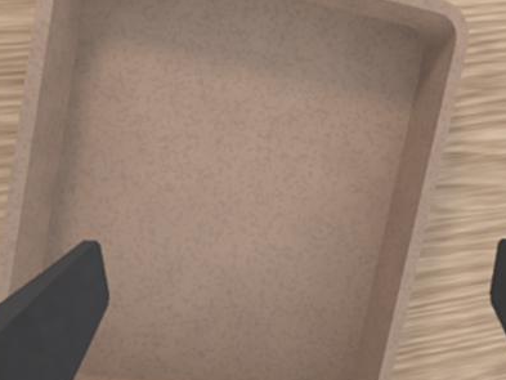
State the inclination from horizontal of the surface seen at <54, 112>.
90°
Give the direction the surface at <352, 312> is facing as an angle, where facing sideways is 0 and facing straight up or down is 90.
90°
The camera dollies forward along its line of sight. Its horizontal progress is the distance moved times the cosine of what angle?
80°
